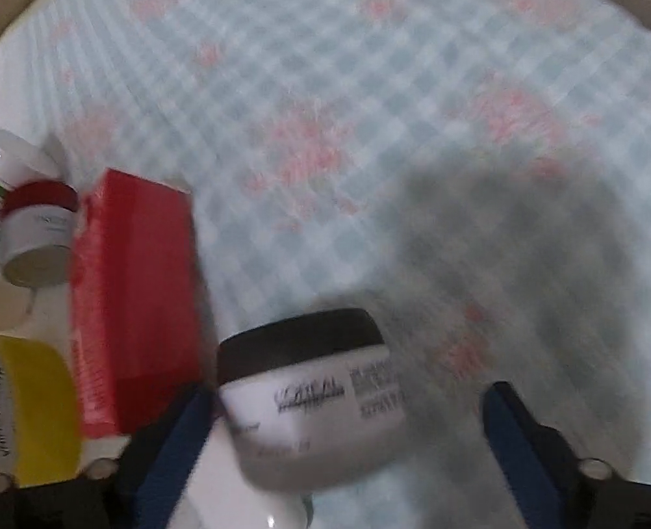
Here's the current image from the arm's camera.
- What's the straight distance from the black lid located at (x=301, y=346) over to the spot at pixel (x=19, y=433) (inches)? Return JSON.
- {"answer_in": 6.3}
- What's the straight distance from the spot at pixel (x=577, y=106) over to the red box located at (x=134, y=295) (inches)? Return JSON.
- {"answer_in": 7.6}
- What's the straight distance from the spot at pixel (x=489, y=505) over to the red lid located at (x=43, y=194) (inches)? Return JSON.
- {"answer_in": 9.8}
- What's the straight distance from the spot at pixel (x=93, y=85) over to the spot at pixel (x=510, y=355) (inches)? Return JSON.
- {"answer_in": 11.9}
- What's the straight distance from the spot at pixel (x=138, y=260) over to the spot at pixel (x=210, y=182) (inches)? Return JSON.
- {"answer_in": 2.1}
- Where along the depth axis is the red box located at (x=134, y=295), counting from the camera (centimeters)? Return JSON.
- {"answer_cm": 13.7}
